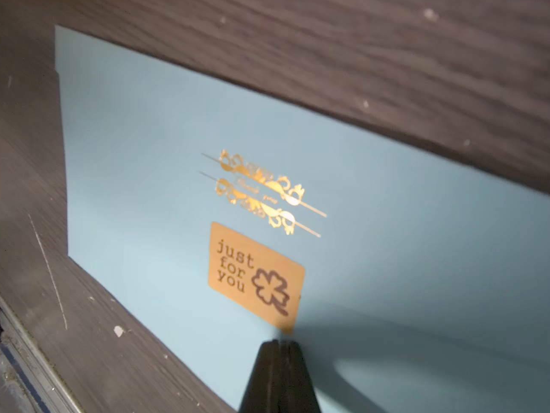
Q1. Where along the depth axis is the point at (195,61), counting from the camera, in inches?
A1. 3.1 inches

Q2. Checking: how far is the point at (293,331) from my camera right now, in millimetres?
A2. 89 millimetres

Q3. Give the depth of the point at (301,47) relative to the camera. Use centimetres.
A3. 6.4 centimetres

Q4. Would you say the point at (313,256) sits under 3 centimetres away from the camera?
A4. no

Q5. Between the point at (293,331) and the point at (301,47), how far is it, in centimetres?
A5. 7.4 centimetres

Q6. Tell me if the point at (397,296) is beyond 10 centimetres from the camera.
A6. no

